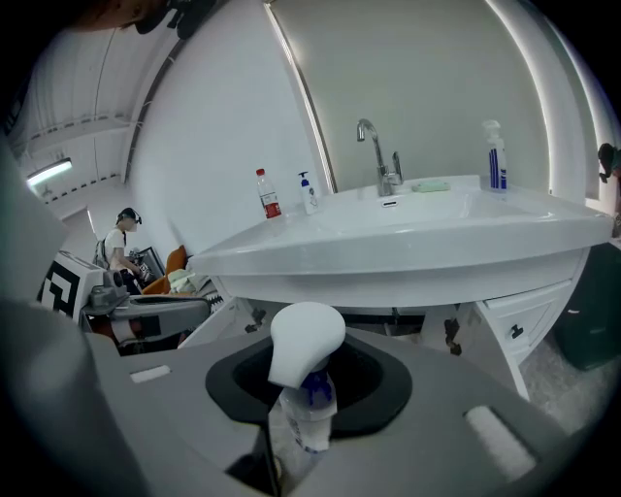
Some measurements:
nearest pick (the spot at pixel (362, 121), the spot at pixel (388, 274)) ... the spot at pixel (388, 274)
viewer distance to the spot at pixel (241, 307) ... 38 cm
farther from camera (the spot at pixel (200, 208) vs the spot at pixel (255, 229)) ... the spot at pixel (200, 208)
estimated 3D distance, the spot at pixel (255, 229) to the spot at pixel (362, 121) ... 48 cm
